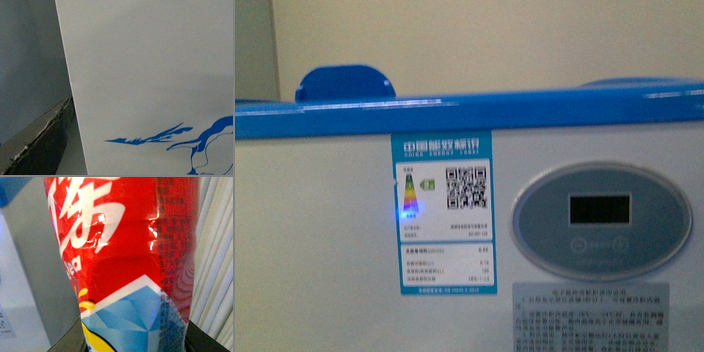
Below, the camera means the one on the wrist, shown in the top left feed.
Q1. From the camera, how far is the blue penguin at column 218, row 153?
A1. 27.3cm

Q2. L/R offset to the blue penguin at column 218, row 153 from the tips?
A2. right 8.5cm

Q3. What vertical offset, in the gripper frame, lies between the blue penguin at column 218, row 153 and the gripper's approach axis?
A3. down 16.5cm

